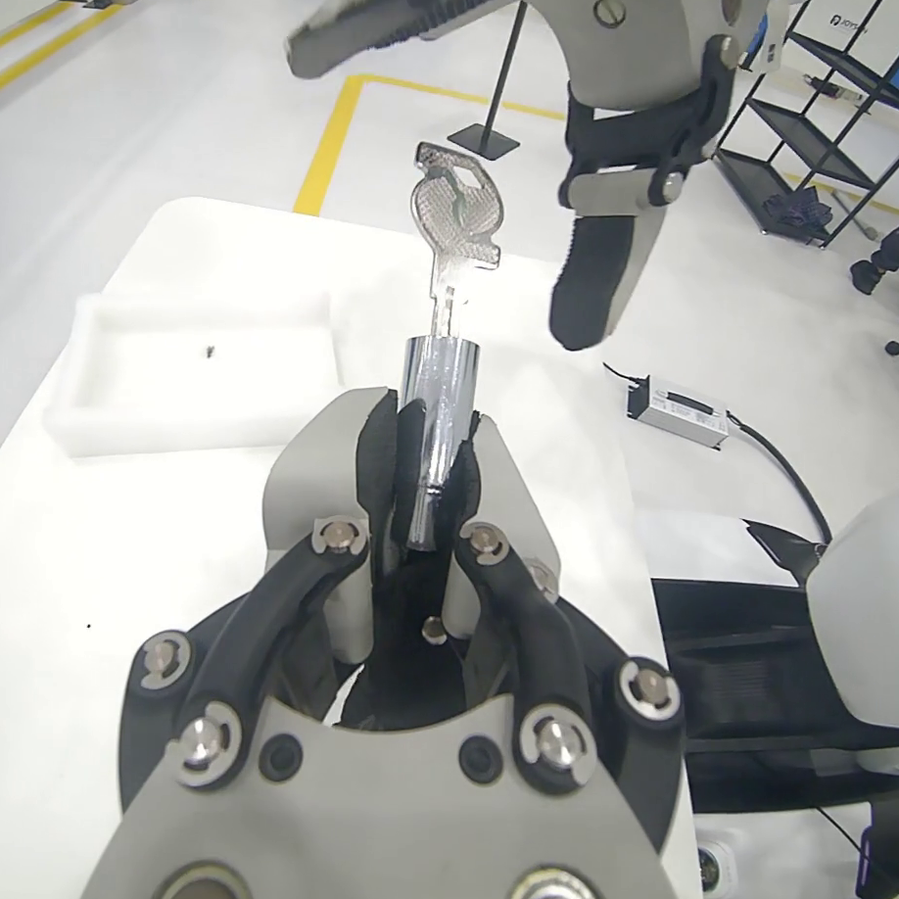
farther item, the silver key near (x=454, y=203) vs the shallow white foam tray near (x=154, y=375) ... shallow white foam tray
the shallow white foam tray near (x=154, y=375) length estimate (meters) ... 0.251
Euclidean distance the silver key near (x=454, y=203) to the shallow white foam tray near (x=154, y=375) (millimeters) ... 414
